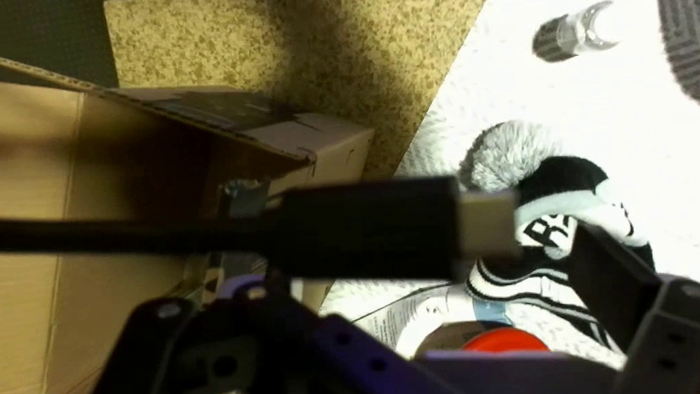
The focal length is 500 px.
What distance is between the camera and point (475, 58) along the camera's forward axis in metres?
0.442

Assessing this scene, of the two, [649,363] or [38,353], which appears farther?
[38,353]

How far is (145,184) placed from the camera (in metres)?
0.432

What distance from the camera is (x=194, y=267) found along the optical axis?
515 mm

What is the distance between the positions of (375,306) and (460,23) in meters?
0.281

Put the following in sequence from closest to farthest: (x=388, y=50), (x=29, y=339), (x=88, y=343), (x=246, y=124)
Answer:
(x=246, y=124) → (x=29, y=339) → (x=88, y=343) → (x=388, y=50)

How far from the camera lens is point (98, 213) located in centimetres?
38.9

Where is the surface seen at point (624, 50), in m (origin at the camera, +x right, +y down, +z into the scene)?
(0.228, -0.122, 0.418)

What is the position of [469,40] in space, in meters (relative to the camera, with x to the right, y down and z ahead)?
(0.105, -0.138, 0.440)

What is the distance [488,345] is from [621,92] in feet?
0.788

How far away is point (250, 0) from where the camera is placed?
472 mm

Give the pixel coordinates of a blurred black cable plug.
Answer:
[375, 230]

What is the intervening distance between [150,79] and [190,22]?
0.240ft

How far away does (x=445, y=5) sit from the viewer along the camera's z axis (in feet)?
1.440

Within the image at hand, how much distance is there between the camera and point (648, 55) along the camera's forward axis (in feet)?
1.361

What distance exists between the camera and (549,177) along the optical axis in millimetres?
379

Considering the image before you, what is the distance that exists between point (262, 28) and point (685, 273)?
1.453 ft
